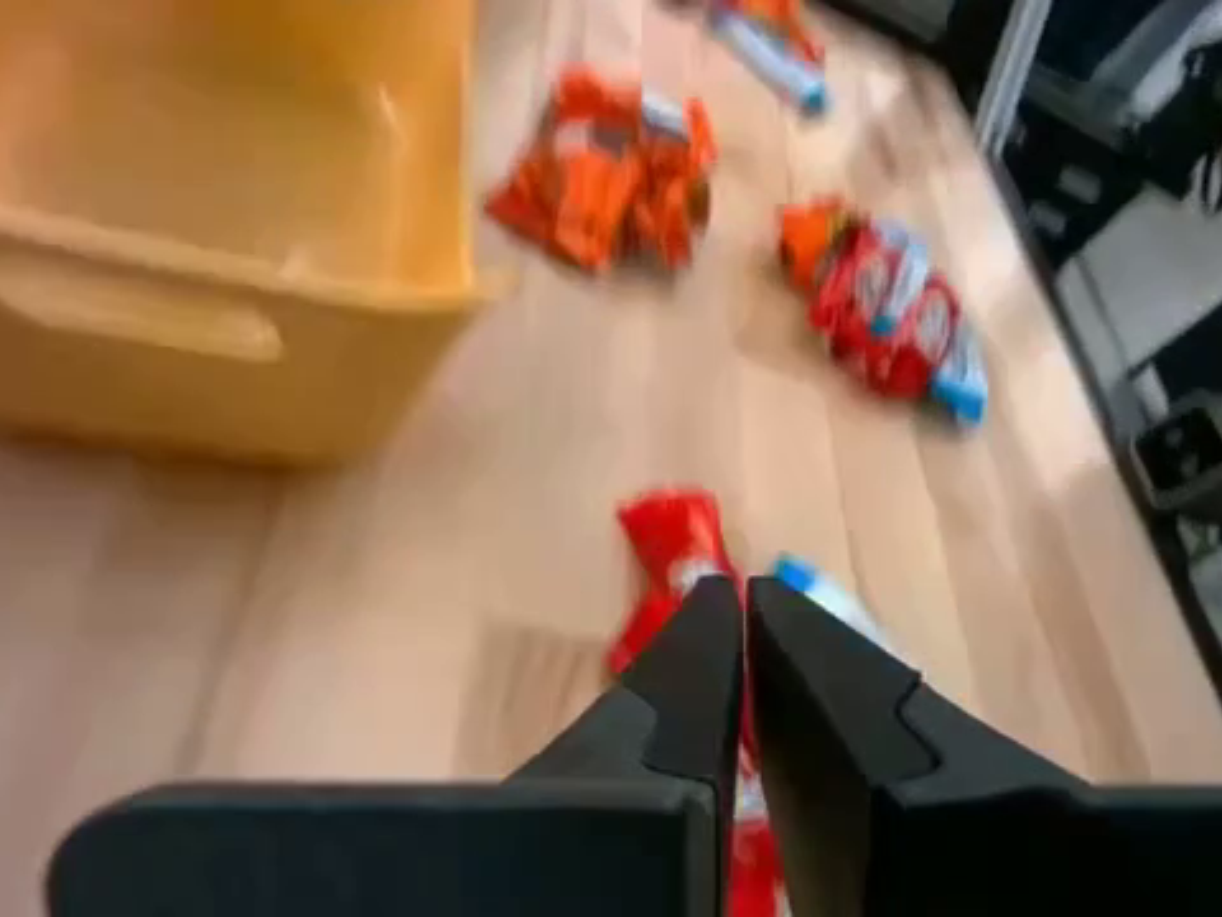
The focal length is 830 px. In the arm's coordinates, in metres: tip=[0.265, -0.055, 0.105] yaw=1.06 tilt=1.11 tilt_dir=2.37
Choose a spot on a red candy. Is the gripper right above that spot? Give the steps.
Red candy: at (675, 551)
Where the gripper would land: (491, 838)
Error right in the picture ~ 0.042 m
Error up in the picture ~ 0.083 m
Picture right, in the arm's axes = (cos(yaw), sin(yaw)) = (cos(1.06), sin(1.06)) = (0.489, 0.872)
Picture up, in the arm's axes = (-sin(yaw), cos(yaw)) = (-0.872, 0.489)
Move = error right * picture right + error up * picture up = 0.042 * (0.489, 0.872) + 0.083 * (-0.872, 0.489) = (-0.052, 0.077) m
Target = tip + move = (0.265, -0.055) + (-0.052, 0.077) = (0.213, 0.022) m
Length of the move = sqrt((-0.052)**2 + 0.077**2) = 0.093 m
Lined up (within 0.02 m)? 0.093 >= 0.02, so no
